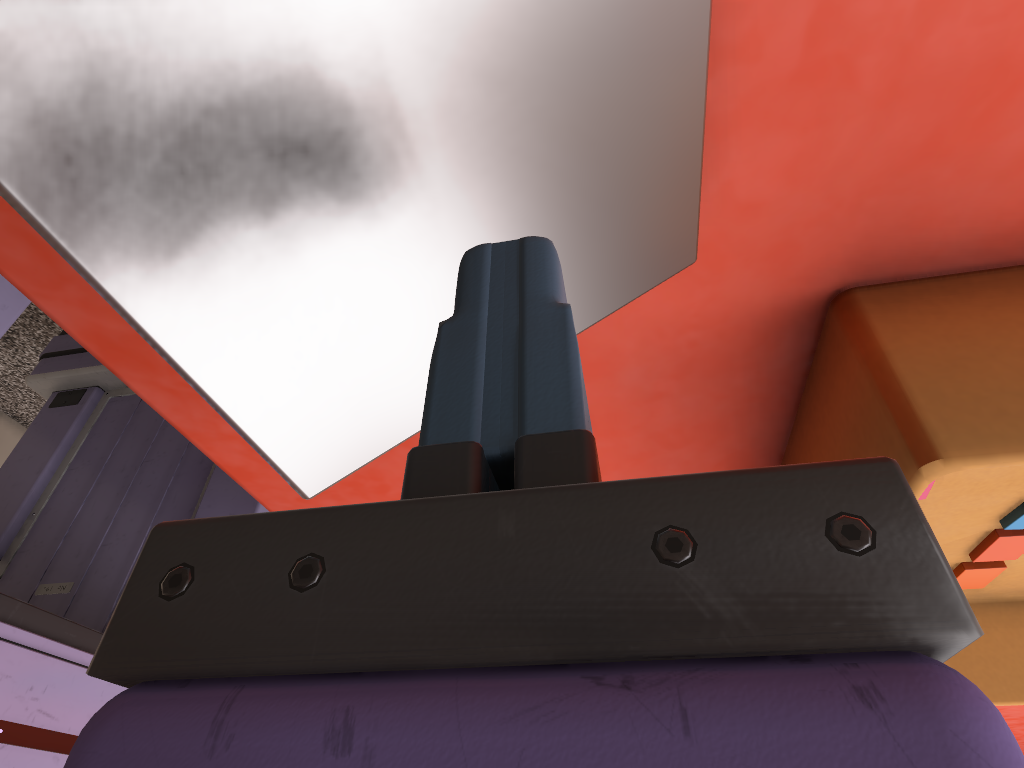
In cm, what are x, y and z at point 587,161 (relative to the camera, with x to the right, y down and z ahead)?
(2.4, -7.2, 18.1)

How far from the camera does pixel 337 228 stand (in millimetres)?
150

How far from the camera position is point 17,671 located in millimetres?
504

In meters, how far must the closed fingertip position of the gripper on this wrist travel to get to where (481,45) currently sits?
0.069

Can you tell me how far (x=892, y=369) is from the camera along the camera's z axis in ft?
0.921

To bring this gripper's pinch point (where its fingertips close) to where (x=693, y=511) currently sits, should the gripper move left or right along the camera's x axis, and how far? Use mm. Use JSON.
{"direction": "right", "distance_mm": 18}

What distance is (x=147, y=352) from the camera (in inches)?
14.80

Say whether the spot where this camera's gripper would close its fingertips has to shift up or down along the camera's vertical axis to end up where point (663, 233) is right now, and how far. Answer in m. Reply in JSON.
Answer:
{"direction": "up", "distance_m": 0.042}

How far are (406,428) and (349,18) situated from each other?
0.130 meters

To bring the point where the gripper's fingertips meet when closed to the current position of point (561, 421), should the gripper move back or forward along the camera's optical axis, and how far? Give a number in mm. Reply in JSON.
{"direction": "back", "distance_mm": 47}

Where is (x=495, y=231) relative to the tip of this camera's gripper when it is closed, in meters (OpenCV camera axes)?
(-0.008, -0.030, 0.048)

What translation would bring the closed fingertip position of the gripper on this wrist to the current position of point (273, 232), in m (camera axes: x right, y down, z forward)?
(-0.063, -0.020, 0.012)

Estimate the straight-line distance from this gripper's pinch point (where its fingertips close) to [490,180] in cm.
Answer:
5.6

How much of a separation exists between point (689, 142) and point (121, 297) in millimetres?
182

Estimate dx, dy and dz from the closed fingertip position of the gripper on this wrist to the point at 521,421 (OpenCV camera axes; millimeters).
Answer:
(-1, 24, -46)

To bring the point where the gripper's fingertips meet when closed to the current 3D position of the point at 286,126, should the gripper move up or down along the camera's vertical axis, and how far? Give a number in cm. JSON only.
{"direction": "up", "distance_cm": 4.1}

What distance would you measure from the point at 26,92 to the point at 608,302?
0.181 metres

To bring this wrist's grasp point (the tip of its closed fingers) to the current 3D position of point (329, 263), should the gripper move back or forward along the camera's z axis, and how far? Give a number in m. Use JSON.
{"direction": "forward", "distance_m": 0.025}

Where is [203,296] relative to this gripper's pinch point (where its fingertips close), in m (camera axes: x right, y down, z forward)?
(-0.081, -0.004, 0.012)

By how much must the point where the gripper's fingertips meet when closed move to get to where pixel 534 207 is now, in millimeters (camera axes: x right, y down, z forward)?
(5, -39, 51)
